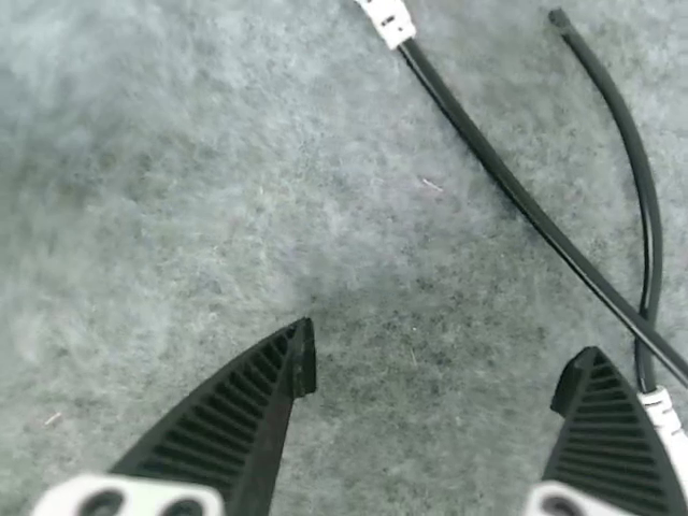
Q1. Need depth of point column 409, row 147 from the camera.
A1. Looks like 144 mm.

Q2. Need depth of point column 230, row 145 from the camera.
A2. Looks like 136 mm.

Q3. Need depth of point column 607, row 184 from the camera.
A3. Looks like 155 mm.

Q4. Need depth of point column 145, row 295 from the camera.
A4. Looks like 132 mm.

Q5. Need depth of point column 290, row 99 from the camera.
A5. Looks like 139 mm.

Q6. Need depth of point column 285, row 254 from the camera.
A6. Looks like 138 mm.

